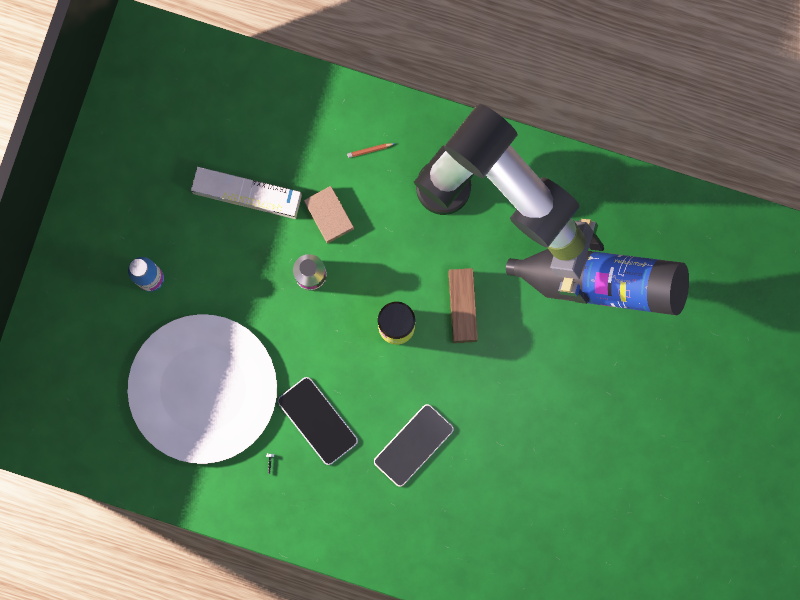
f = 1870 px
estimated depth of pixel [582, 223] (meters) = 3.05
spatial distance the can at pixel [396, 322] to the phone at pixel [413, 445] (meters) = 0.24
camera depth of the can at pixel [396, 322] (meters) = 3.26
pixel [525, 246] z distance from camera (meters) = 3.39
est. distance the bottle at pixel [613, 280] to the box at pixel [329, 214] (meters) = 0.58
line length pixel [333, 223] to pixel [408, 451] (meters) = 0.43
